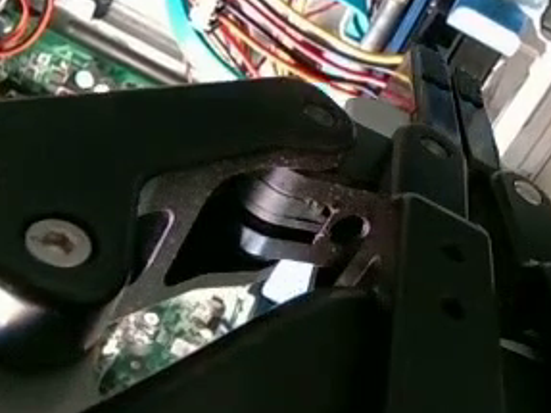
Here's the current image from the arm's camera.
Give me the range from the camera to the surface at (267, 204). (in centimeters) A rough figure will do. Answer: 11 centimeters
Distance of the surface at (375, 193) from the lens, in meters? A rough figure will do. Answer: 0.11 meters
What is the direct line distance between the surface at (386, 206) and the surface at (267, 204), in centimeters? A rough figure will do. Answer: 2 centimeters
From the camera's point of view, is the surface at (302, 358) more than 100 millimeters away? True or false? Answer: False
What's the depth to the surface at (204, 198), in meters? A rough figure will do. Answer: 0.10 meters
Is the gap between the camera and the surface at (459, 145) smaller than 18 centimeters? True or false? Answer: True
